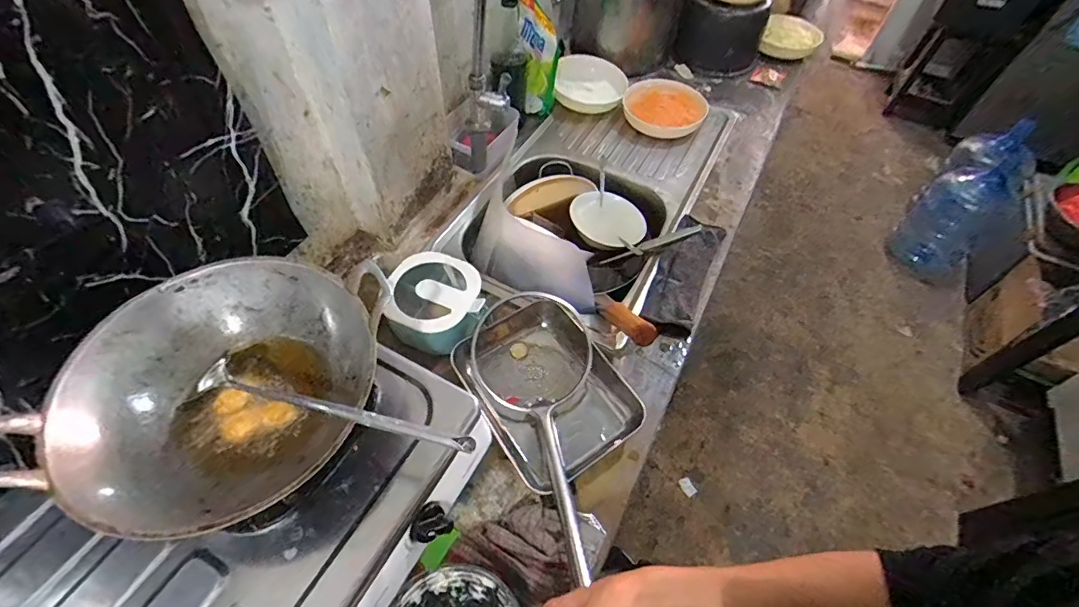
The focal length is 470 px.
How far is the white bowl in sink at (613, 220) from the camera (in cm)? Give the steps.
Edges: (571, 220), (646, 220)
Real span ≈ 14.8 cm
Span in the image = 646 - 571 = 75 px
Distance = focal length · real span / span in the image = 470 · 14.8 / 75 = 92.7 cm
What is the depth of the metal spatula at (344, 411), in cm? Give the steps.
Edges: (200, 379), (475, 440)
Real span ≈ 26.9 cm
Span in the image = √((475 - 200)² + (440 - 379)²) = 282 px
Distance = focal length · real span / span in the image = 470 · 26.9 / 282 = 44.8 cm
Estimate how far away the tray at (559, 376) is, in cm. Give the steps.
Edges: (486, 312), (598, 462)
Real span ≈ 26.9 cm
Span in the image = √((598 - 486)² + (462 - 312)²) = 187 px
Distance = focal length · real span / span in the image = 470 · 26.9 / 187 = 67.6 cm
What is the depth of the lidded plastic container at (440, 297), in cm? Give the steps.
Edges: (434, 252), (434, 355)
Real span ≈ 15.9 cm
Span in the image = 355 - 252 = 103 px
Distance = focal length · real span / span in the image = 470 · 15.9 / 103 = 72.6 cm
